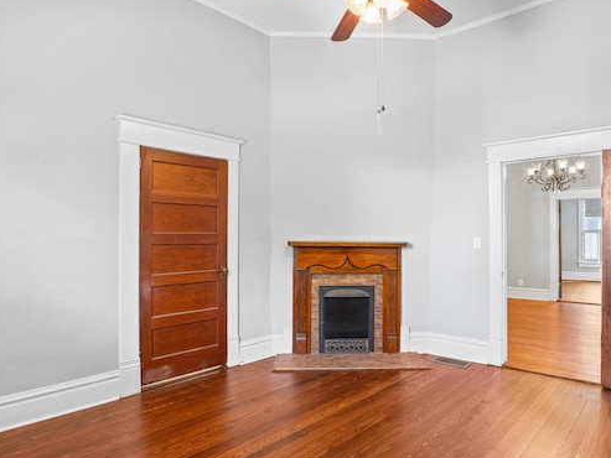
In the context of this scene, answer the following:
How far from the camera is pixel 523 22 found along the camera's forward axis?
4042mm

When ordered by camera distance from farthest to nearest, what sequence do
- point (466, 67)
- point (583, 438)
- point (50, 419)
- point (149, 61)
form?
1. point (466, 67)
2. point (149, 61)
3. point (50, 419)
4. point (583, 438)

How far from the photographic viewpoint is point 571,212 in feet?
38.0

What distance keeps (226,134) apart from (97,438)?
279cm

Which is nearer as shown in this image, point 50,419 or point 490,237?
point 50,419

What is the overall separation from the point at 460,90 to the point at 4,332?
179 inches

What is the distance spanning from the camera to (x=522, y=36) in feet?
13.3

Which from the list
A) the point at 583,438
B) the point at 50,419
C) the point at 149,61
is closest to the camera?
the point at 583,438

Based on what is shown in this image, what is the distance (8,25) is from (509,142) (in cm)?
421

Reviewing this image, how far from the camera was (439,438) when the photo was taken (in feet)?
8.74

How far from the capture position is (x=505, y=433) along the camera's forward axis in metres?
2.71

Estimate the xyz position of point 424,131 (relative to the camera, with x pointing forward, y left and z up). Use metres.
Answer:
(4.66, -1.33, 1.09)

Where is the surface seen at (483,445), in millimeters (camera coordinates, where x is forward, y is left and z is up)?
(2571, -1115, -1348)

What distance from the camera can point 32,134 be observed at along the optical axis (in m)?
3.12

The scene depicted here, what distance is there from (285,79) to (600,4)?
3042 millimetres

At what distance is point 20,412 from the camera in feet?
10.0

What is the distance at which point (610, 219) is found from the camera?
3.47 metres

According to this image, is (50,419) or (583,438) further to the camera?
(50,419)

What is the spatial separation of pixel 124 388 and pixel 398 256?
9.41ft

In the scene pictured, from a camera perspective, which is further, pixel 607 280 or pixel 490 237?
pixel 490 237

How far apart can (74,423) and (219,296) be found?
1.57 meters

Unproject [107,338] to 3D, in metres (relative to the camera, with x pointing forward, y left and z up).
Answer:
(3.49, 1.57, -0.87)

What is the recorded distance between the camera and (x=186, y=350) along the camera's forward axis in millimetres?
4005
